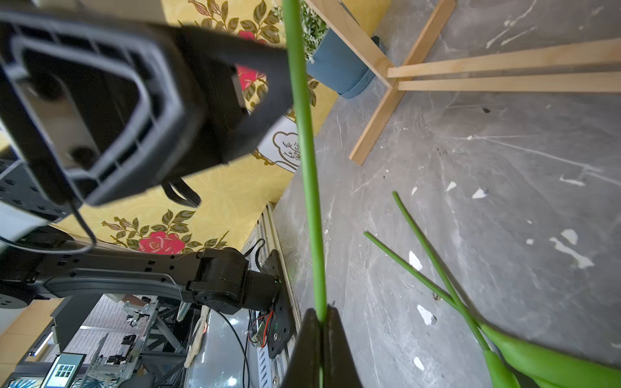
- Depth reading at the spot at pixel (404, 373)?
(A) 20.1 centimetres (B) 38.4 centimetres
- A
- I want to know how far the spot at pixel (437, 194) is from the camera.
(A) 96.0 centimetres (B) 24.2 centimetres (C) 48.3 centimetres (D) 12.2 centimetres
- B
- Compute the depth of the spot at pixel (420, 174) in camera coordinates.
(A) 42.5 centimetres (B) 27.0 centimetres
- B
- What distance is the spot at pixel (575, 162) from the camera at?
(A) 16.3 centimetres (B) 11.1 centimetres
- A
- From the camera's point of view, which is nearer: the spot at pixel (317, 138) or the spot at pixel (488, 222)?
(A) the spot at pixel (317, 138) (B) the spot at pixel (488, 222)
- B
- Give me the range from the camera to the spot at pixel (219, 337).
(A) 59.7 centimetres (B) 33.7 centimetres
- A
